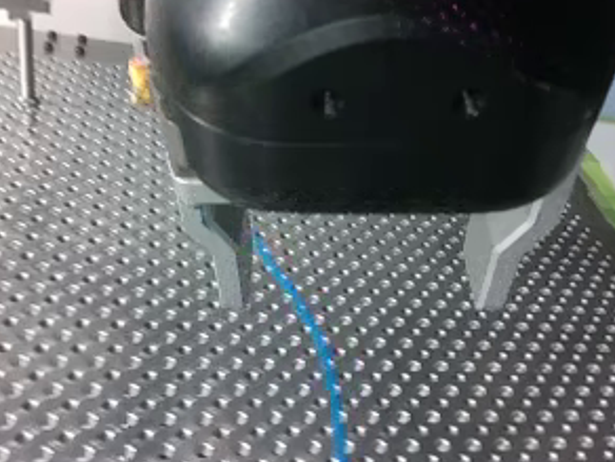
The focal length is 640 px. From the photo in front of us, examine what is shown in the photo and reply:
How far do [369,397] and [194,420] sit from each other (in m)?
0.108

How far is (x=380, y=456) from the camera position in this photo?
35.9 cm

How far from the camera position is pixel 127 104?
24.07 inches

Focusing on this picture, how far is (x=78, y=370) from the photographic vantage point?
363 millimetres

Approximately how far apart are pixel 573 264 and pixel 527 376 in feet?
0.535

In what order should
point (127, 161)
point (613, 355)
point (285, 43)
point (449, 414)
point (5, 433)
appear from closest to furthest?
point (285, 43) → point (5, 433) → point (449, 414) → point (613, 355) → point (127, 161)

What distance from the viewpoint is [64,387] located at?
35.2cm

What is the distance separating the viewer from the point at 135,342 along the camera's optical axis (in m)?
0.387

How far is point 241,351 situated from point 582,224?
0.385 meters

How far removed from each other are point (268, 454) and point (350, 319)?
0.127 metres

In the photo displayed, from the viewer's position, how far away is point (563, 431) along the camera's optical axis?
0.407 m

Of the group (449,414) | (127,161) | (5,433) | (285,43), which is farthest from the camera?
(127,161)

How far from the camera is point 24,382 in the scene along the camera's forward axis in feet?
1.146

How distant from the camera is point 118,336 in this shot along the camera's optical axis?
0.388 metres

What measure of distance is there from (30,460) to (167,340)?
10.7 centimetres

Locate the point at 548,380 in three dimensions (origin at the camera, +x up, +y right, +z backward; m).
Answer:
(-0.103, 0.166, -0.437)

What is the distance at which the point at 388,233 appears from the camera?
1.752 feet

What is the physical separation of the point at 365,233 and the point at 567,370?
7.27 inches

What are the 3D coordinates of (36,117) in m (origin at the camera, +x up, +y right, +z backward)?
(0.098, -0.235, -0.564)

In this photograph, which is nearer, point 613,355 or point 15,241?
point 15,241

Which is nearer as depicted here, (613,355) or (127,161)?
(613,355)

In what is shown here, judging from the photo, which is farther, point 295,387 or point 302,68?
point 295,387

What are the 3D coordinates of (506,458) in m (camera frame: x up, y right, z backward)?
(-0.136, 0.119, -0.376)
